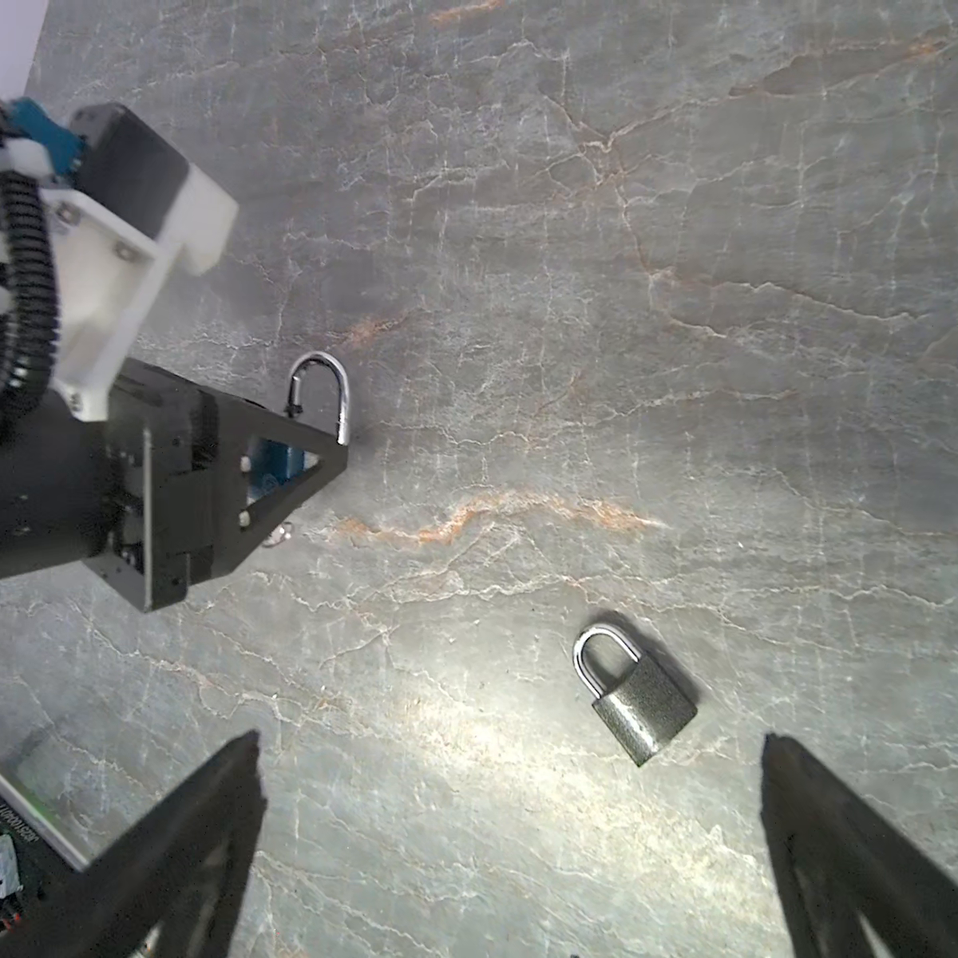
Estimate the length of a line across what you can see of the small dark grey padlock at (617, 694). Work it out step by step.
Real size ~ 3.1 cm
Opposite edges: (597, 712), (655, 662)
Size in the image = sqrt((655 - 597)**2 + (712 - 662)**2) = 77 px
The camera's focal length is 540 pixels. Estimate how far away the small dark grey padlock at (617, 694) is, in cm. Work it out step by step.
Depth = focal length * real size / size in the image = 540 * 3.1 / 77 = 21.7 cm
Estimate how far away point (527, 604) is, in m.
0.25
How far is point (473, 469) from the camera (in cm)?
26.4
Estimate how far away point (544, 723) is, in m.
0.24
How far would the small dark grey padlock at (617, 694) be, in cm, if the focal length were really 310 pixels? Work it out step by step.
Depth = focal length * real size / size in the image = 310 * 3.1 / 77 = 12.5 cm
